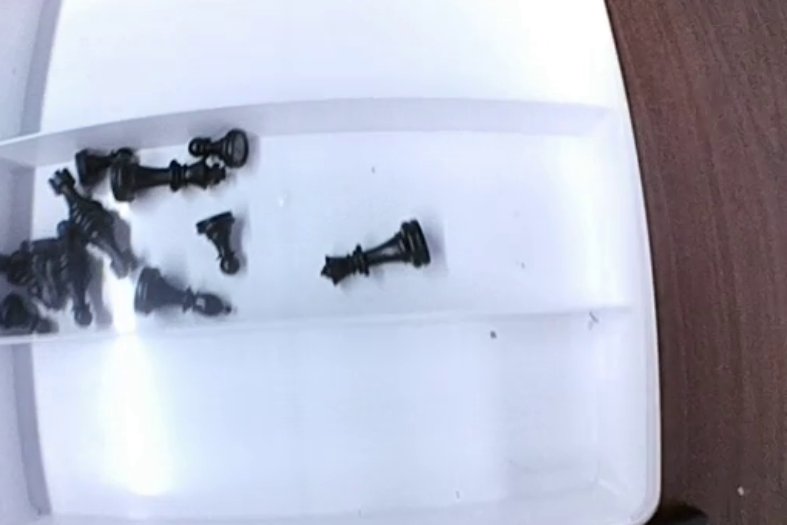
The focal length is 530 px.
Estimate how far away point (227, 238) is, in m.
0.197
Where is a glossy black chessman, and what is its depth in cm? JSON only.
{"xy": [216, 227], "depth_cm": 19.4}
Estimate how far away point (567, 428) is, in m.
0.212
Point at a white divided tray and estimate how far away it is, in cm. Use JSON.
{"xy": [460, 405], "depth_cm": 20.8}
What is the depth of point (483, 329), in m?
0.209
